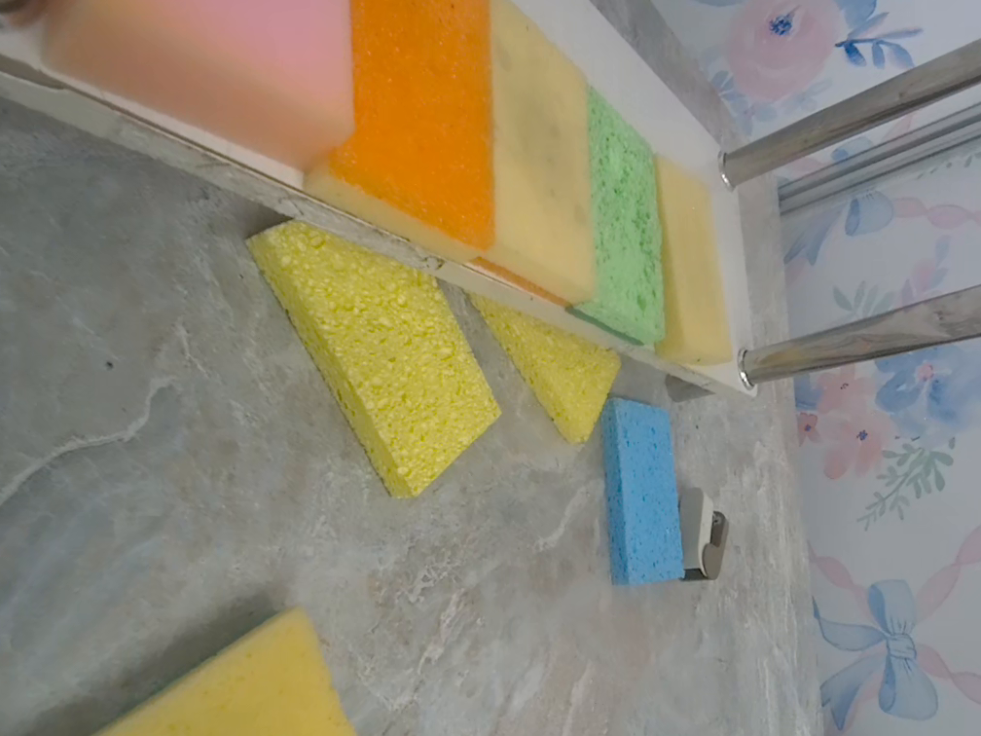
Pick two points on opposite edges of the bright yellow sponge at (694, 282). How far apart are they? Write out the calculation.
Actual size ≈ 12.1 cm
Edge pixels: (694, 364), (695, 177)
Size in pixels = √((695 − 694)² + (364 − 177)²) = 187 px
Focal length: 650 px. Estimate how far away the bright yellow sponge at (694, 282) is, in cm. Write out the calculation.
Depth = focal length × actual size ÷ size in pixels = 650 × 12.1 ÷ 187 = 42.1 cm
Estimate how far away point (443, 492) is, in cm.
33.2
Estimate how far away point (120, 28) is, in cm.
15.4
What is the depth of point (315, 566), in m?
0.27
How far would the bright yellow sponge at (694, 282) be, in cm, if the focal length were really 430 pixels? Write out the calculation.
Depth = focal length × actual size ÷ size in pixels = 430 × 12.1 ÷ 187 = 27.8 cm
